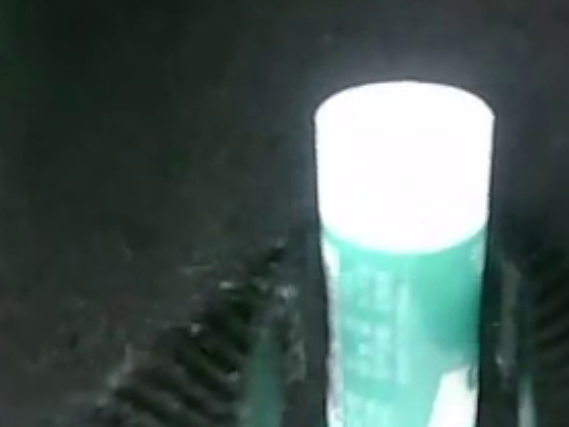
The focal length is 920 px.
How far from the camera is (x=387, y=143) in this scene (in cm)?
10.5

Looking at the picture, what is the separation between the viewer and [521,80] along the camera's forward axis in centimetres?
11.1

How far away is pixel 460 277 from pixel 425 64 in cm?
2.7

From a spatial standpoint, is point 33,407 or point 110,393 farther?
point 33,407

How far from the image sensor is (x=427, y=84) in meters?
0.113

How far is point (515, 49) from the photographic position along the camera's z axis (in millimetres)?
110

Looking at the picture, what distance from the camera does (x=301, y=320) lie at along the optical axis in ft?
0.397

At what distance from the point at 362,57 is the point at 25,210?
50 mm

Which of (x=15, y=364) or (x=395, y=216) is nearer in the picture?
(x=395, y=216)

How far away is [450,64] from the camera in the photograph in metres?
0.112

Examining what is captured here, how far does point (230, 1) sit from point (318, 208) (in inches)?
1.18

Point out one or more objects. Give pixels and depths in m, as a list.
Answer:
- glue stick [401,362]: 0.116 m

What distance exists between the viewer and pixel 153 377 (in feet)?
0.344

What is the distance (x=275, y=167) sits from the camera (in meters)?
0.122

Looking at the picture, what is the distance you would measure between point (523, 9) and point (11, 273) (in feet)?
0.257

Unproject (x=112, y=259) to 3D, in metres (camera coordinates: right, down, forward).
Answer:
(-0.023, 0.006, 0.132)

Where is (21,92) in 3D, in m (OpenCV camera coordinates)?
(-0.033, -0.015, 0.121)
